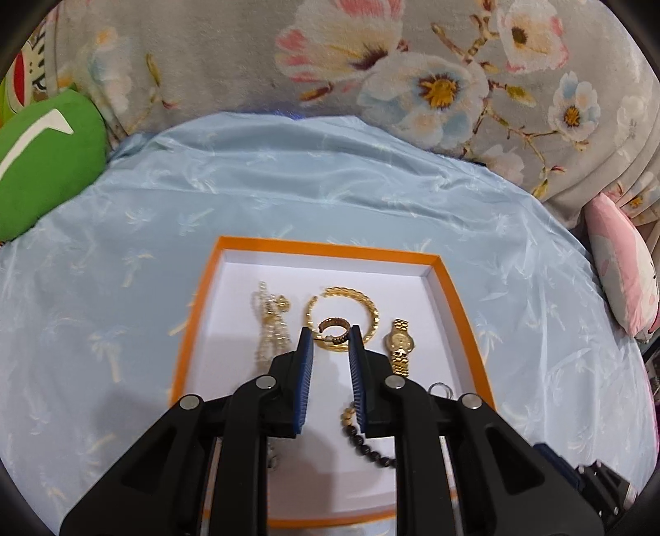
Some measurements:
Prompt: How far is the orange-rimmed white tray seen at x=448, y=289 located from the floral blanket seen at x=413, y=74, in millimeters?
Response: About 328 millimetres

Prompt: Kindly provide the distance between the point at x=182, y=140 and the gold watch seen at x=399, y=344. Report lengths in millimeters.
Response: About 416 millimetres

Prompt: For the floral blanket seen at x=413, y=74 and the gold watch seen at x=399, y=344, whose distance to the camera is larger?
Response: The floral blanket

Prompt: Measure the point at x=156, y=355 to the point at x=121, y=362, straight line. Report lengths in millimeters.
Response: About 35 millimetres

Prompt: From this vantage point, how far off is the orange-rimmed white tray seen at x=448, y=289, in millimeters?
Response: About 213 millimetres

